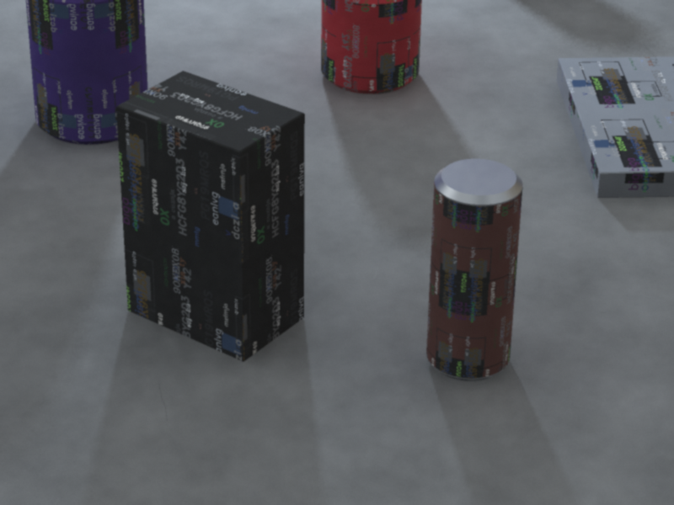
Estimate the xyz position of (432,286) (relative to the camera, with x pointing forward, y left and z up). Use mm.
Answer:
(1134, -59, -21)

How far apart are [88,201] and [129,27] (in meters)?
0.138

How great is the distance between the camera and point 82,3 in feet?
4.416

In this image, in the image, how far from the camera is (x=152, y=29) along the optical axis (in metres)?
1.594

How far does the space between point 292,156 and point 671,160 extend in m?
0.352

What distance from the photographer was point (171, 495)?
105.5cm

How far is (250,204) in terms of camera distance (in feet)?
3.662

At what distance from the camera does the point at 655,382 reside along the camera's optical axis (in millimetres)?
1155

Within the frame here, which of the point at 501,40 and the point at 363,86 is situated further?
the point at 501,40

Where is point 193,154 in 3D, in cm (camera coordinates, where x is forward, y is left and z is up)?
(111.4, 8.7, 5.9)

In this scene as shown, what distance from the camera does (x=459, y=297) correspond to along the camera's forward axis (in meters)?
1.119

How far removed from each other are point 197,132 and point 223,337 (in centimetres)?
14.1

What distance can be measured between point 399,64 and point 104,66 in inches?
9.74

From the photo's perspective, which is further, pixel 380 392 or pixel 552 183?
pixel 552 183

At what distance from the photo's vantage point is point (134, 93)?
4.611 feet

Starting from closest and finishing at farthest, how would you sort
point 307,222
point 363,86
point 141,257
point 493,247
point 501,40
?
1. point 493,247
2. point 141,257
3. point 307,222
4. point 363,86
5. point 501,40

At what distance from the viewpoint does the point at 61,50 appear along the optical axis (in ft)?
4.487
